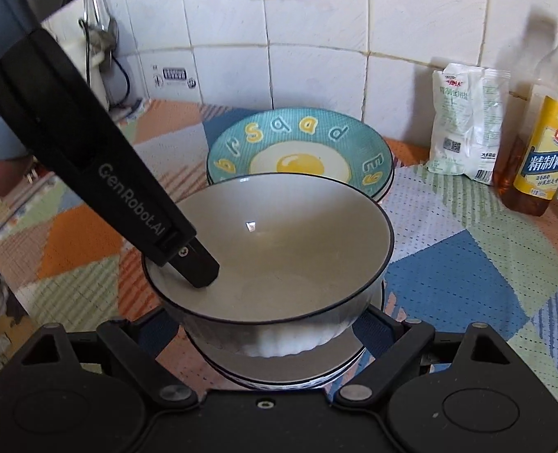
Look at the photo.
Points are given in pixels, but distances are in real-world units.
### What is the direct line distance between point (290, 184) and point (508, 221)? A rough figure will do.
Roughly 32 centimeters.

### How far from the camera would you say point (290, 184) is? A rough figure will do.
Roughly 16 centimeters.

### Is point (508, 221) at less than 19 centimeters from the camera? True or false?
False.

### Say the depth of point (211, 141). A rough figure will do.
Roughly 44 centimeters.

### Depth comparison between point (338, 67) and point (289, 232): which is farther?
Point (338, 67).

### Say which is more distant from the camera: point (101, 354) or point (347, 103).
Point (347, 103).

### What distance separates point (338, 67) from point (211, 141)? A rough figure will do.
Roughly 22 centimeters.

